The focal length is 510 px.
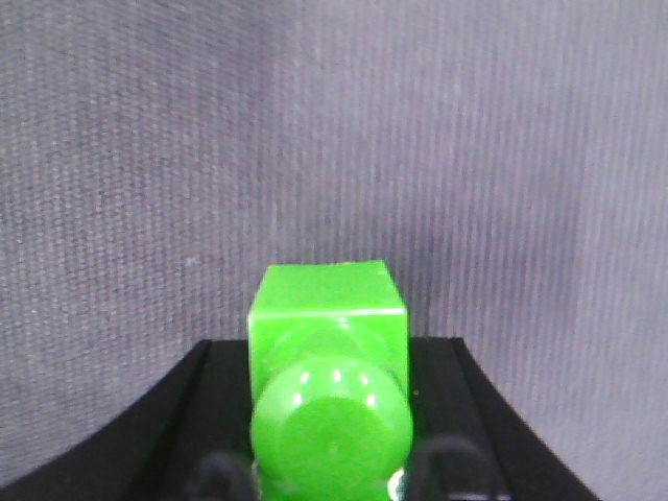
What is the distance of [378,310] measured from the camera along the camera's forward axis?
0.09 metres

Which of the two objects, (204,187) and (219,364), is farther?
(204,187)

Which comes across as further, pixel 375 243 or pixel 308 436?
pixel 375 243

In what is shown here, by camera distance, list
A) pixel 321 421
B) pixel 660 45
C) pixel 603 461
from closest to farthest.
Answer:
1. pixel 321 421
2. pixel 660 45
3. pixel 603 461

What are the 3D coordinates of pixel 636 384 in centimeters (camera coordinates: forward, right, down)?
(14.8, 9.0, 4.5)

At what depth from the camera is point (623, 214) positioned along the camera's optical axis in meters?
0.14

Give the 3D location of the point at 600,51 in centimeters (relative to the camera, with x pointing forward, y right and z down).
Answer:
(13.2, 7.1, -4.5)

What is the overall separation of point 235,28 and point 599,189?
0.10 metres

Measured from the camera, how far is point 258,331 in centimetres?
8.8

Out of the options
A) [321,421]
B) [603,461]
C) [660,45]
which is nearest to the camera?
[321,421]

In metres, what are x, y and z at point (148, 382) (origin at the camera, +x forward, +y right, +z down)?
(0.147, -0.049, 0.044)

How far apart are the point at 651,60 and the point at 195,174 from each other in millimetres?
121

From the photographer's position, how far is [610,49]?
0.13 meters

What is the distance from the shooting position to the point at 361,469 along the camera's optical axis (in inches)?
3.19

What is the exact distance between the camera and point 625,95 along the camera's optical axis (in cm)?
13.4

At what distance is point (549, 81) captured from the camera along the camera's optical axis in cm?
13.3

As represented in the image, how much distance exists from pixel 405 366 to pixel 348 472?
0.02 m

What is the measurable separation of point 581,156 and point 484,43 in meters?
0.04

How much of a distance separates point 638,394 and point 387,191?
0.09 meters

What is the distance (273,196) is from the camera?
139 mm

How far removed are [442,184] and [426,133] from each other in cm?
1.4

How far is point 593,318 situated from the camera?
14.5 cm

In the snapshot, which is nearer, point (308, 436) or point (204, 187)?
point (308, 436)
